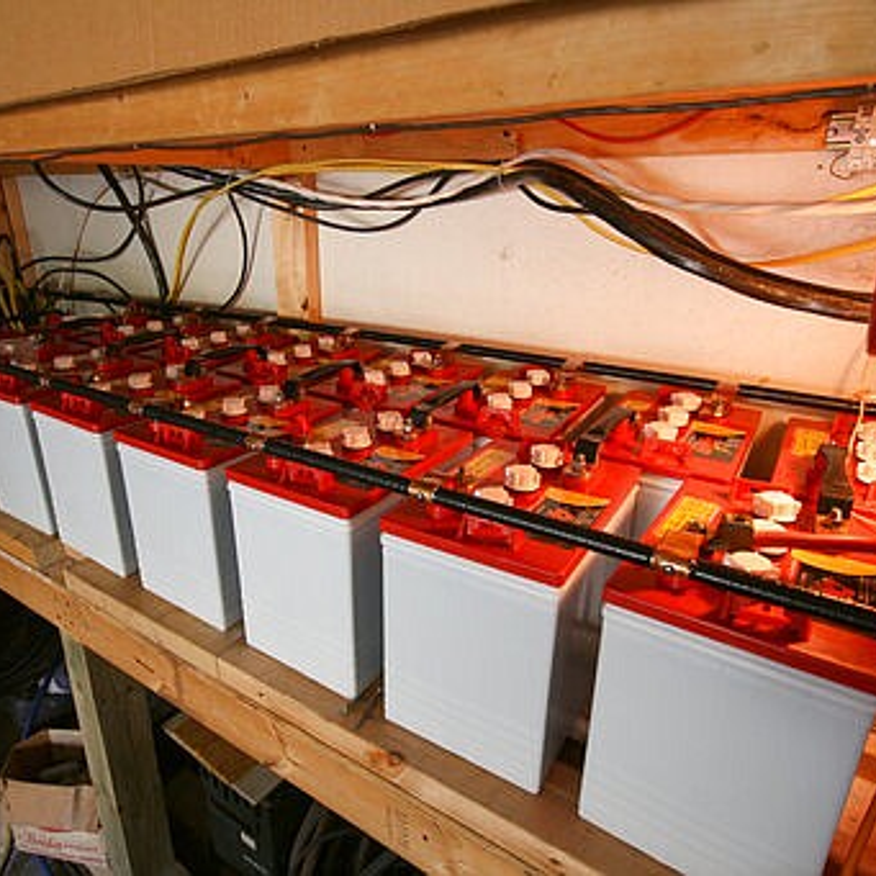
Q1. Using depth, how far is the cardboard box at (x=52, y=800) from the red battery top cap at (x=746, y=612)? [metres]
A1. Best guess: 1.409 meters.

